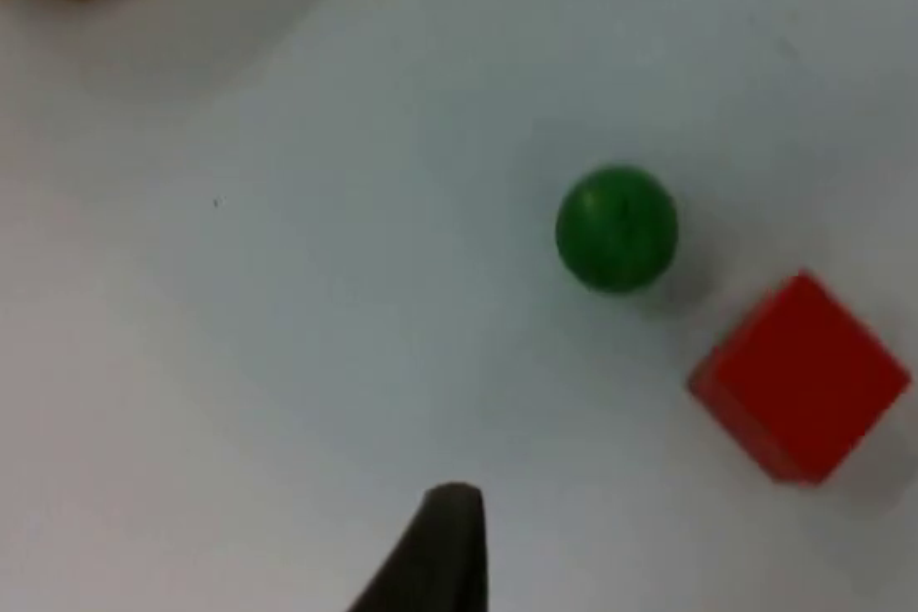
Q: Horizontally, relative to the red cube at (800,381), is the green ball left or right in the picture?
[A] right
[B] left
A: B
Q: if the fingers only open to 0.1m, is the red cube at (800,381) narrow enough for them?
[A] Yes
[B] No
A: A
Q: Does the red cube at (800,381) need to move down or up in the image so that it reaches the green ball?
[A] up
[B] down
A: A
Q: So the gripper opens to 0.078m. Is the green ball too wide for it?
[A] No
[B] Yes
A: A
